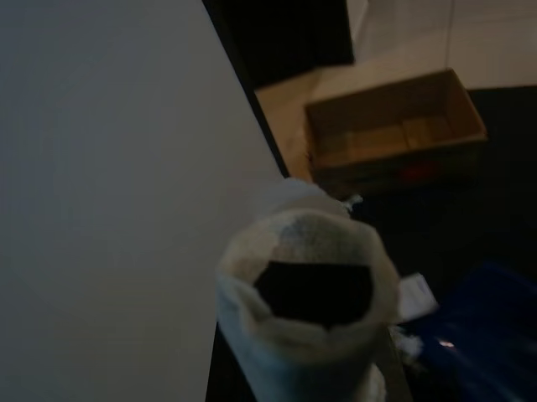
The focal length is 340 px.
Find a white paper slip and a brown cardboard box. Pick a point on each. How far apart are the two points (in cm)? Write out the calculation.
White paper slip: at (416, 297), depth ≈ 78.5 cm
Brown cardboard box: at (414, 131), depth ≈ 109.8 cm
Offset in the image plane ≈ 46.4 cm
Depth offset = 109.8 - 78.5 = 31.3 cm
Straight-line distance = sqrt(offset in the image plane^2 + depth offset^2) = sqrt(46.4^2 + 31.3^2) = 56.0 cm
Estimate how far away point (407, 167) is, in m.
0.863
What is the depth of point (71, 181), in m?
0.361
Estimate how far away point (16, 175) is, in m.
0.312
